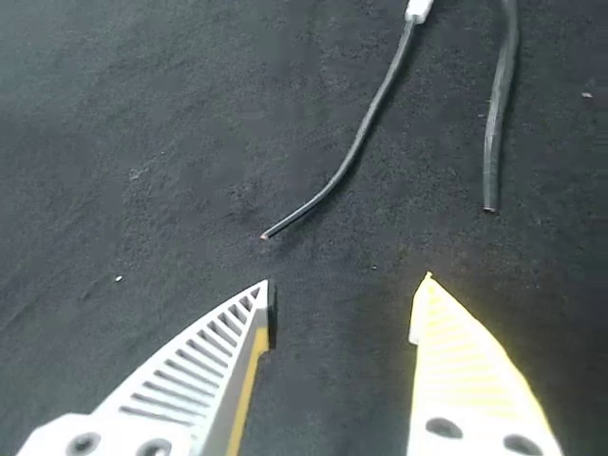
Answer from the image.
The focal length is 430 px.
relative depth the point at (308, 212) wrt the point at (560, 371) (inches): 1.5
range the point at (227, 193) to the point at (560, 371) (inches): 5.8
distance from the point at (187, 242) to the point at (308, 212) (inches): 2.2
